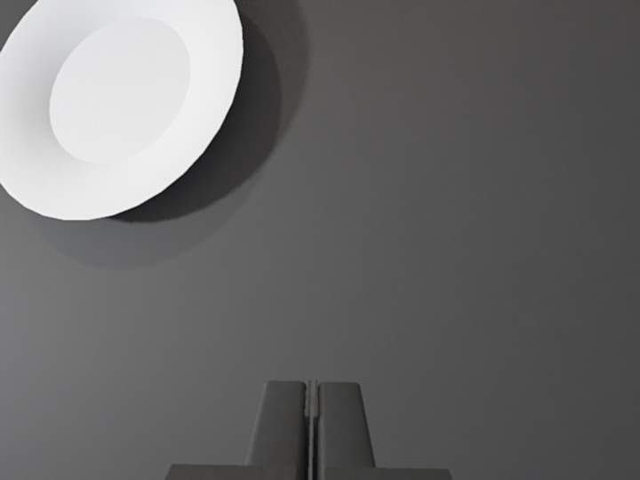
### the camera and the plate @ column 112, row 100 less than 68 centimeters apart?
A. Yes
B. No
A

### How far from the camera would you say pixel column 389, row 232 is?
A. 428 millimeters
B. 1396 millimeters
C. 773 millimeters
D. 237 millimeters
D

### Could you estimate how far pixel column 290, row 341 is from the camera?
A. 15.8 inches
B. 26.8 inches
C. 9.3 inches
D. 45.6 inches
C

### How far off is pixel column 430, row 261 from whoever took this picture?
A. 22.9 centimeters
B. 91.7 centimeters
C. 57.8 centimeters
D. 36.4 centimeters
A

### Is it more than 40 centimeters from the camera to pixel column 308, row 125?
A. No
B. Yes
A

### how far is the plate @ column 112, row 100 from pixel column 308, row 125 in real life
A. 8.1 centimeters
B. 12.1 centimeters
B

